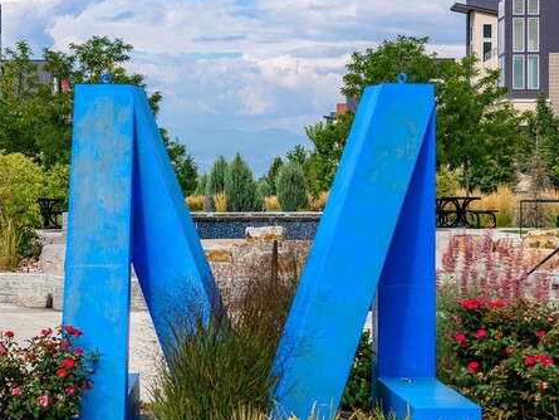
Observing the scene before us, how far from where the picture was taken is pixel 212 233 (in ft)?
81.8

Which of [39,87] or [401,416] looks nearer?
[401,416]

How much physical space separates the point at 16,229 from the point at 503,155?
78.8 ft

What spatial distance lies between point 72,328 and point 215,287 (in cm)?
92

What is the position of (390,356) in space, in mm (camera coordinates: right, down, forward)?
(724, 959, 7398)

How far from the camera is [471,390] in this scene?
697 centimetres

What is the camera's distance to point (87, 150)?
686 cm

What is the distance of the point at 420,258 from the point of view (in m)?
7.28

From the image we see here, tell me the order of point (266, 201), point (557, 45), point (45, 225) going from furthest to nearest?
1. point (557, 45)
2. point (266, 201)
3. point (45, 225)

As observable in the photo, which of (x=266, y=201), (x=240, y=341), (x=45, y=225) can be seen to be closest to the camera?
(x=240, y=341)

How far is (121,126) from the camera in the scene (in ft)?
22.7

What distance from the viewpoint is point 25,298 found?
16.1 meters

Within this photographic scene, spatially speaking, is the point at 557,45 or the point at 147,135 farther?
the point at 557,45

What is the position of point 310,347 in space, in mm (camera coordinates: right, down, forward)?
(187, 821, 6735)

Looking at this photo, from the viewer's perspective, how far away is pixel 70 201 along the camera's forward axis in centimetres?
677

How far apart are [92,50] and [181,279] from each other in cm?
2630

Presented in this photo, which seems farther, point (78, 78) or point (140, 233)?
point (78, 78)

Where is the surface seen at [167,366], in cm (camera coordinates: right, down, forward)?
(-68, 95, 687)

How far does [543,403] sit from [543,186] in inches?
1278

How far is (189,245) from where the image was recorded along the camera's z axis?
6.92 metres

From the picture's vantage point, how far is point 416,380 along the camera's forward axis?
286 inches

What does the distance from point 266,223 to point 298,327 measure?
18587mm

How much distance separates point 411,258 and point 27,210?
12.5 meters
